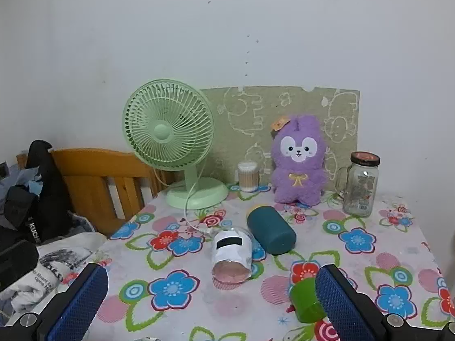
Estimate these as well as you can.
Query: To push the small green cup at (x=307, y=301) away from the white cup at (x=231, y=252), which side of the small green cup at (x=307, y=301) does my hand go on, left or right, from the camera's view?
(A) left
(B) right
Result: A
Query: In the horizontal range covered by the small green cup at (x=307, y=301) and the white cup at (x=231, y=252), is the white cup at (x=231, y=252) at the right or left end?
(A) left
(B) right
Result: A
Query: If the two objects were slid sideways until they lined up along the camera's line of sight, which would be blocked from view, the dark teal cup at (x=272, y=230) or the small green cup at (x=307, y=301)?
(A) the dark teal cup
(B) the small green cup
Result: A
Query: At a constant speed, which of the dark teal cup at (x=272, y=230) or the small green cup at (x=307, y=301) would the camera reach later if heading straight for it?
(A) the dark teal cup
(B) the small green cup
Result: A
